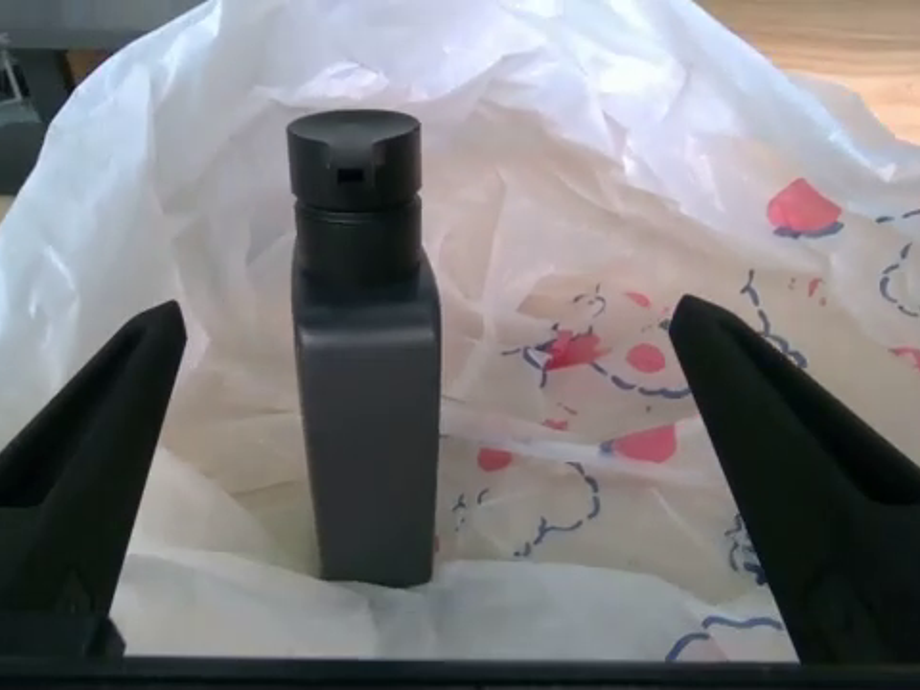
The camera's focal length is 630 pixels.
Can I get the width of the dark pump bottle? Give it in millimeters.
About 33 mm, judging by the image.
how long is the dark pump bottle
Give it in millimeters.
My estimate is 133 mm.
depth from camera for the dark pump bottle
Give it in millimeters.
It's about 147 mm away.
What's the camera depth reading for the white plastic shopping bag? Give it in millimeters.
Its depth is about 261 mm.
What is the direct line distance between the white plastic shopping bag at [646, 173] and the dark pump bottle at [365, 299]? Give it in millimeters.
I get 173 mm.
